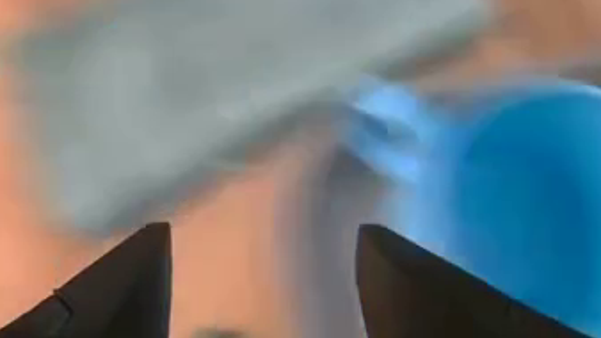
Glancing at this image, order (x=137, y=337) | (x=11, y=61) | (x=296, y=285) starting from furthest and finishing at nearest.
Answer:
(x=11, y=61) > (x=296, y=285) > (x=137, y=337)

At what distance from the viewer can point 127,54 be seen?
0.298 metres

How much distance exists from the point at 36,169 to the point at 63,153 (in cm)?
1.8

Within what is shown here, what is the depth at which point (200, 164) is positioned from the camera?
28.0 cm

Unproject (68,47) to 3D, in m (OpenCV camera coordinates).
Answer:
(-0.127, -0.067, 0.298)

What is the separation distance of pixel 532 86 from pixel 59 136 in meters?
0.220

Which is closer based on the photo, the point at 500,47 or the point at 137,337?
the point at 137,337

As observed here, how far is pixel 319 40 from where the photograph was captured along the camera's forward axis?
29.9 cm

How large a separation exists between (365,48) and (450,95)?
0.156 ft

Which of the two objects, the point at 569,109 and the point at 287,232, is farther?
the point at 287,232

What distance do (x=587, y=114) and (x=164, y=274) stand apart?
165mm

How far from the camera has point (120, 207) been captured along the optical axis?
272 mm

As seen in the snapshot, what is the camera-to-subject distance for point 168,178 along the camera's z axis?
0.277 meters

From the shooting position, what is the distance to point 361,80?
29.1 cm

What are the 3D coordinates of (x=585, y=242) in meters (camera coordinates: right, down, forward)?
(0.093, 0.024, 0.204)

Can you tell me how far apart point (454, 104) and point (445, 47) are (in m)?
0.030

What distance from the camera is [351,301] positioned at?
0.869 feet

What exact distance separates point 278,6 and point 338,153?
0.088m

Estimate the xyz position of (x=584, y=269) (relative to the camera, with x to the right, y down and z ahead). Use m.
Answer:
(0.090, 0.032, 0.201)

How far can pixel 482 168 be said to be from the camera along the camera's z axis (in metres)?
0.217

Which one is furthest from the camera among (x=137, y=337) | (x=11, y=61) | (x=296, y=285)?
(x=11, y=61)

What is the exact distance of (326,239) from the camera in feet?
0.891
